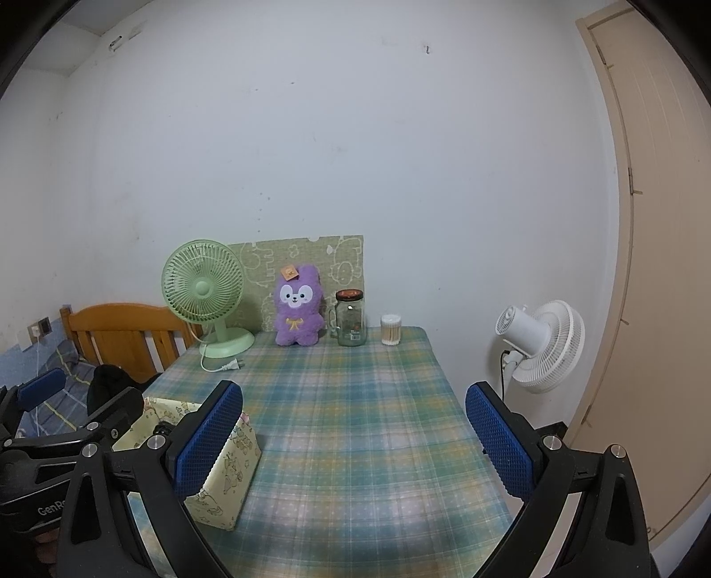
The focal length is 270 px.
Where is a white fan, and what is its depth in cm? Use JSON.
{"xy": [546, 340], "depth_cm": 63.6}
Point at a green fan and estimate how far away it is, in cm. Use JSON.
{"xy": [203, 275], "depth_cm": 58.3}
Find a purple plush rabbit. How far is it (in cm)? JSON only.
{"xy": [297, 298], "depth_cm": 72.9}
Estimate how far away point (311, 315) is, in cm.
73.7
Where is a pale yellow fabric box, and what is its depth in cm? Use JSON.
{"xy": [216, 506], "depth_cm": 21.5}
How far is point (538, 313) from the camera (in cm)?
72.0
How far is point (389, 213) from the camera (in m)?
0.740
